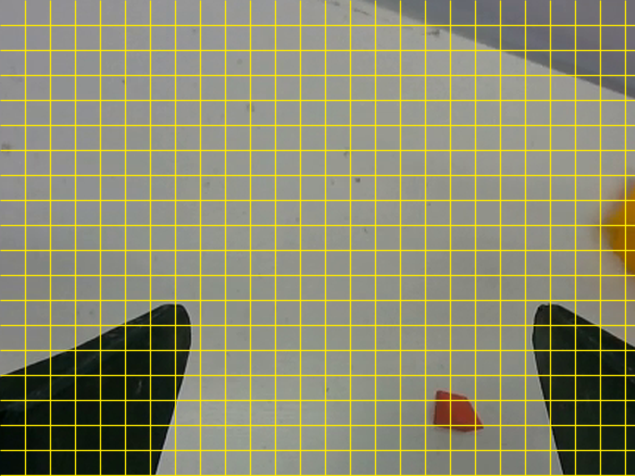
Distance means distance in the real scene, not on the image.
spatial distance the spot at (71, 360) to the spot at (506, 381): 44.1 cm
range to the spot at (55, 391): 9.7 cm
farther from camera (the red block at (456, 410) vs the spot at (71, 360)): the red block at (456, 410)
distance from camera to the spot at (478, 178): 56.0 cm
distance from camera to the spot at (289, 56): 53.5 cm
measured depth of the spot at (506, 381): 48.4 cm
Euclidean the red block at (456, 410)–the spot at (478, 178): 23.2 cm
